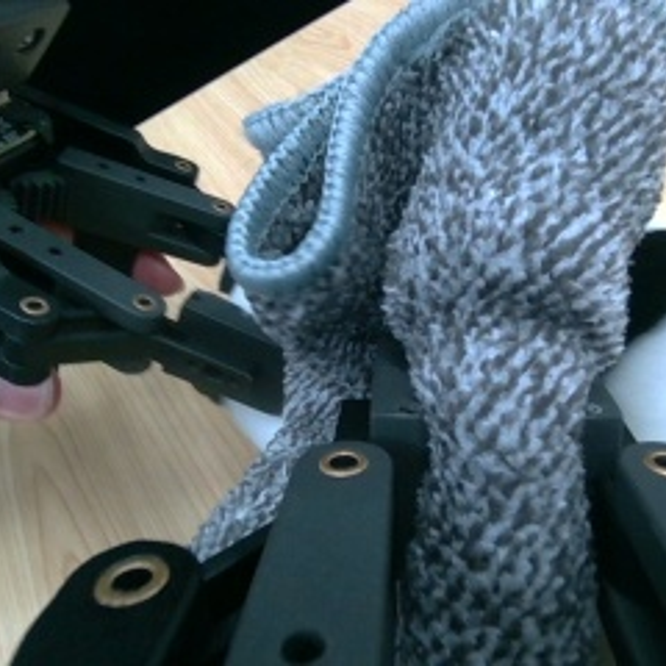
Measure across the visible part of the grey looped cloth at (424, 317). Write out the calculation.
Physical span ~ 5.5 cm
Edges: (246, 292), (623, 345)
Span in the image = sqrt((623 - 246)**2 + (345 - 292)**2) = 381 px
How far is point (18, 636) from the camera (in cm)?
21.8
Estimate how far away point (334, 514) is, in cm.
6.3
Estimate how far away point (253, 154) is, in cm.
36.0
